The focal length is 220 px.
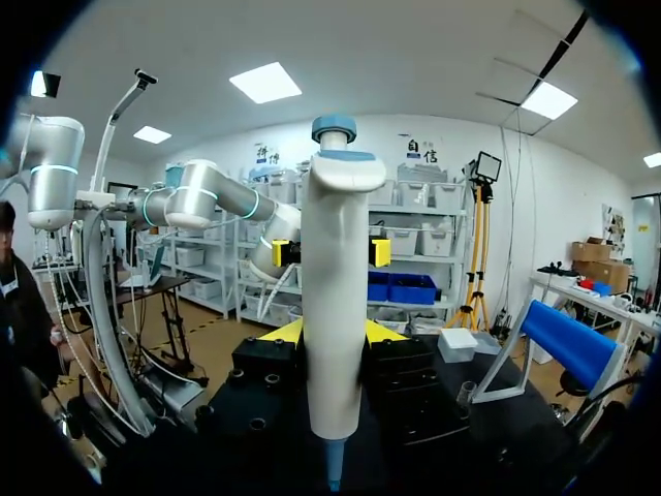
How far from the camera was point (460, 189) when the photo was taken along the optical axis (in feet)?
5.471

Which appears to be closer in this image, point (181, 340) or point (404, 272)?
point (181, 340)

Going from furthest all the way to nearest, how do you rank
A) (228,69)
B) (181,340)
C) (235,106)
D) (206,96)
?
(235,106)
(206,96)
(228,69)
(181,340)

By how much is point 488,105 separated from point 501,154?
661mm

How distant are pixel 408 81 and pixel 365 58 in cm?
51.9

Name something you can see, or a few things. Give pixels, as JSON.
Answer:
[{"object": "pipette", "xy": [333, 311]}]

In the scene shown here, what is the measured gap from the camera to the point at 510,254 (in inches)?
77.25

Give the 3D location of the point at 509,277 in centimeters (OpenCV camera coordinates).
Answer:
(214.5, 44.1, 201.0)

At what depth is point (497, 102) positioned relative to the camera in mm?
1506

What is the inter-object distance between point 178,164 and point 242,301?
10.168 ft

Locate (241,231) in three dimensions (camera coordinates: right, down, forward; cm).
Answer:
(-113.8, -11.6, 247.9)

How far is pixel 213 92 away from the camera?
1753 mm

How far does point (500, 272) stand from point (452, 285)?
0.715 meters

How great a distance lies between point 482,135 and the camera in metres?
2.024

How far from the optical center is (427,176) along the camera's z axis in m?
2.225

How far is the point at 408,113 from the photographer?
223.6 cm

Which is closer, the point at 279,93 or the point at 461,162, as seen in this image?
the point at 279,93

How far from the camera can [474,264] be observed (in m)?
1.542
